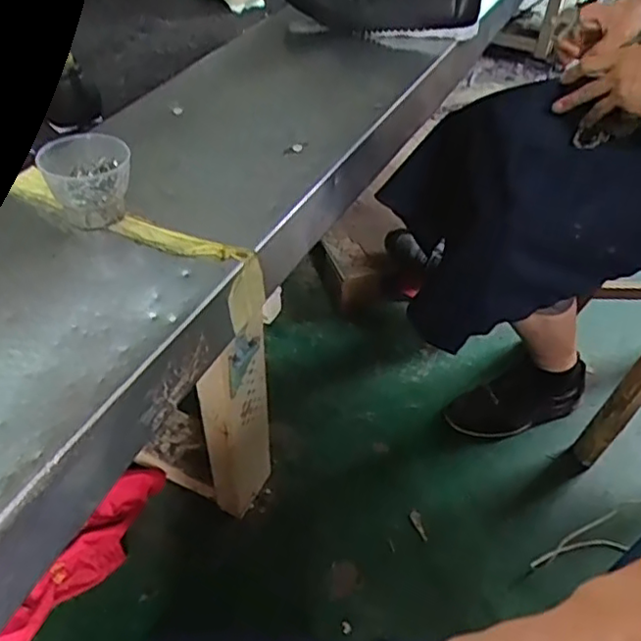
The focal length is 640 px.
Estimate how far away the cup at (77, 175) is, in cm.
48.3
